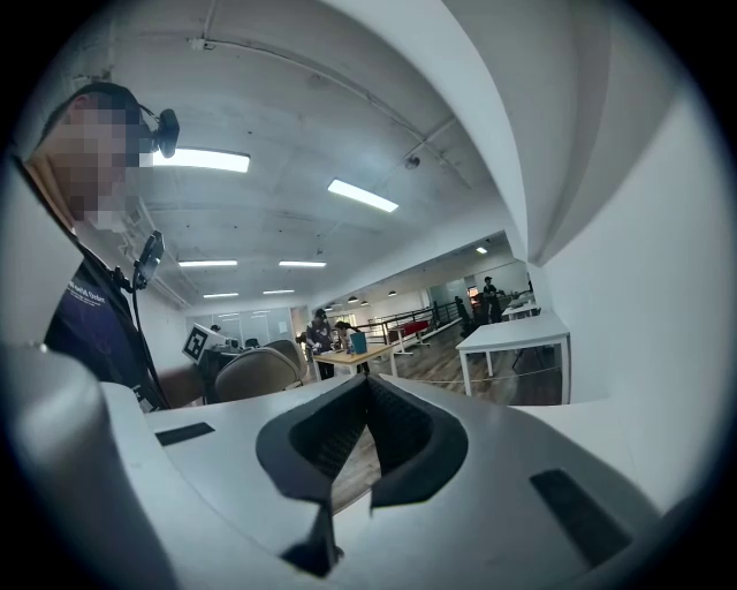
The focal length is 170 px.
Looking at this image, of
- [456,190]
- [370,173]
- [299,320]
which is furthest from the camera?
[299,320]

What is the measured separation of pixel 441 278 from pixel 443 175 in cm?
292.0

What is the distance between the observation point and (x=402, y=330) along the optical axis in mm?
4691

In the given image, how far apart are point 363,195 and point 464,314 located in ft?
12.482

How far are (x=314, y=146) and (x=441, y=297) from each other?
484.3 cm

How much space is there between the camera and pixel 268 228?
3.584 metres

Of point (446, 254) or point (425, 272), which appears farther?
point (425, 272)

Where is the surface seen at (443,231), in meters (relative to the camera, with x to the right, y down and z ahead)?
(1.588, -1.257, 3.346)

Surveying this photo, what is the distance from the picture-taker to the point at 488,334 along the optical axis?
1.689m

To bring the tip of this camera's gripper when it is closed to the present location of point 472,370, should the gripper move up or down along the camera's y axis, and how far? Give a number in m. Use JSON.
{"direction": "down", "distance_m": 1.268}

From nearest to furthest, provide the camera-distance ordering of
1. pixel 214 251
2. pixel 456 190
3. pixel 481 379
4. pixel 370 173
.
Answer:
pixel 481 379 < pixel 370 173 < pixel 456 190 < pixel 214 251

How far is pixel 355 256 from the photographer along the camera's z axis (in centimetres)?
552.5

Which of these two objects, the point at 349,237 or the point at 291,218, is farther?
the point at 349,237

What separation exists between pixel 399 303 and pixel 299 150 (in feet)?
15.551

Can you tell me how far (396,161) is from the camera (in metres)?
2.254

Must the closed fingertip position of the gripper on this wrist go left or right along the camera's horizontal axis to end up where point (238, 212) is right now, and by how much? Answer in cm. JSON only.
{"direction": "left", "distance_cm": 249.3}

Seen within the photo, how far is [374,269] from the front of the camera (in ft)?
16.386

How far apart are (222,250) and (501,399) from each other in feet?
21.050

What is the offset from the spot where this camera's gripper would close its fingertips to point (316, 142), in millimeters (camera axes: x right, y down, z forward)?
(-650, -1959, 1666)

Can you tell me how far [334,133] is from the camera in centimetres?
168.4

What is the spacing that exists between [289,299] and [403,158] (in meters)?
5.308

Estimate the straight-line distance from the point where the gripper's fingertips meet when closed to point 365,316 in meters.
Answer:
5.929

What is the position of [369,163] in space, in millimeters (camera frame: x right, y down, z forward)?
(22, -1914, 2252)

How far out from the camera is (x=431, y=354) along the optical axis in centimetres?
414.0

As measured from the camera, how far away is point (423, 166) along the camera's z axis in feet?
7.574

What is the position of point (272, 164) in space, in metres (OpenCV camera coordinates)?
(-1.340, -1.792, 1.947)

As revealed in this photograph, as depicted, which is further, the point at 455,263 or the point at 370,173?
the point at 455,263
